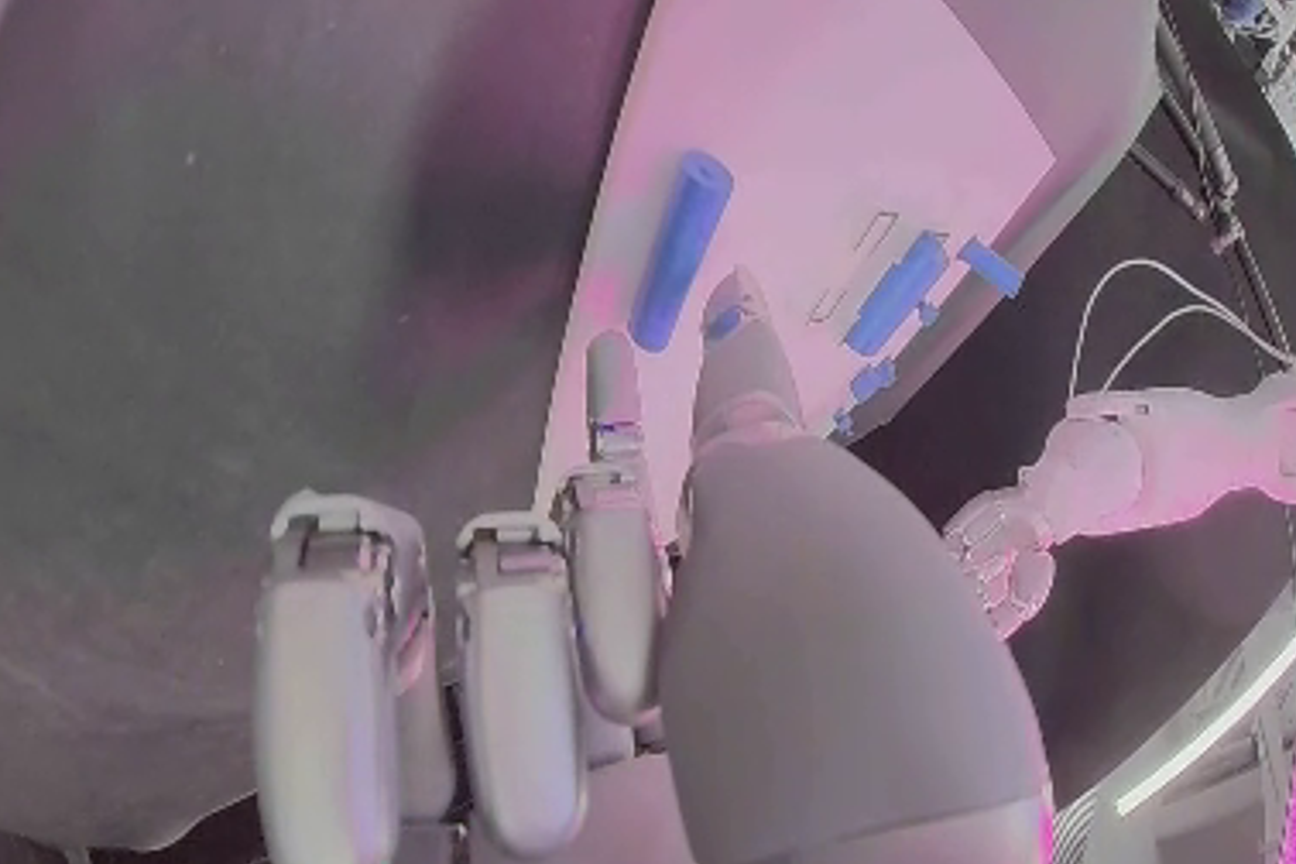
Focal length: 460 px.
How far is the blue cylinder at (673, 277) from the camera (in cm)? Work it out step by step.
Actual size ~ 5.0 cm
Edges: (650, 351), (712, 155)
Size in pixels = sqrt((712 - 650)**2 + (351 - 155)**2) = 206 px
Depth = focal length * actual size / size in pixels = 460 * 5.0 / 206 = 11.2 cm
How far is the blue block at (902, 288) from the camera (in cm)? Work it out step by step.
Actual size ~ 6.4 cm
Edges: (857, 352), (941, 235)
Size in pixels = sqrt((941 - 857)**2 + (352 - 235)**2) = 144 px
Depth = focal length * actual size / size in pixels = 460 * 6.4 / 144 = 20.4 cm
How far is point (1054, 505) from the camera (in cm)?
37.1
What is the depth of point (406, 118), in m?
0.061
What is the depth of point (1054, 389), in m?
0.681
